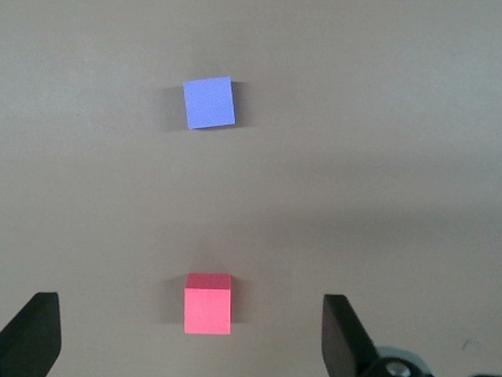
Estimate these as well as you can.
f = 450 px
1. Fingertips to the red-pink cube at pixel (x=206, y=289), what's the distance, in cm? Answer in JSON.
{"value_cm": 43.7}
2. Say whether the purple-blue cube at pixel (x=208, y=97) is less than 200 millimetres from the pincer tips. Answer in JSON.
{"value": false}
